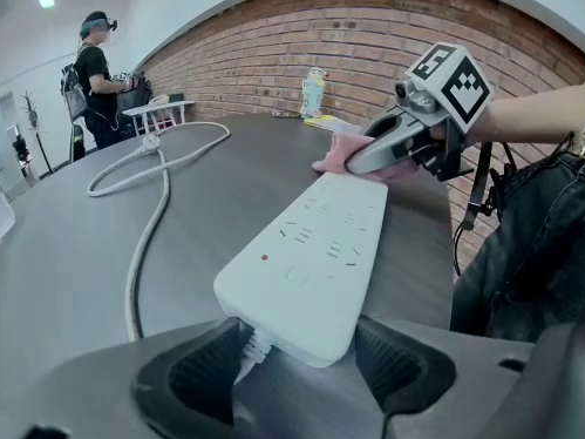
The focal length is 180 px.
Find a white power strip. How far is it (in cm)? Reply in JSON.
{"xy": [315, 243], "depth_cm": 12.8}
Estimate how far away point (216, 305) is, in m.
0.113
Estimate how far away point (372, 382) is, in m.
0.068
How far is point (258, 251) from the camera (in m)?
0.116
